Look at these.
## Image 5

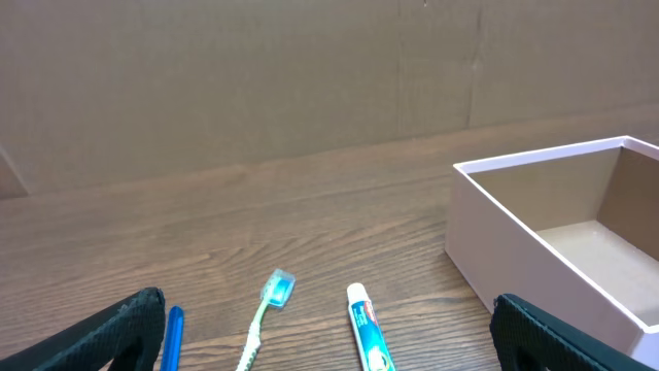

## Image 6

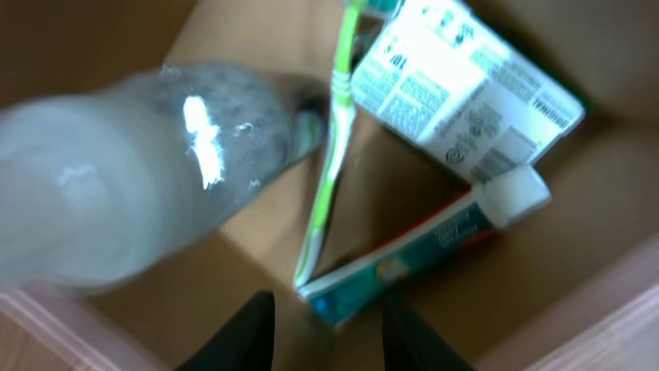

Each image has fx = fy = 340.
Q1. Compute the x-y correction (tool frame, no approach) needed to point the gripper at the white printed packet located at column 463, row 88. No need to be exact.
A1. Right 5 cm, up 5 cm.

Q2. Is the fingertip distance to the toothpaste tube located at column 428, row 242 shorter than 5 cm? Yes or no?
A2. No.

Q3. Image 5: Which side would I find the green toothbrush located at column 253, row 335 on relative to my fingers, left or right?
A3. Left.

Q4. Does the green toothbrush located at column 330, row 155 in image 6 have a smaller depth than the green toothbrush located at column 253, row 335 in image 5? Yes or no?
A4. Yes.

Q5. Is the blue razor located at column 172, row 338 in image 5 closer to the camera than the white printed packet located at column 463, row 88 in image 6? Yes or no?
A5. No.

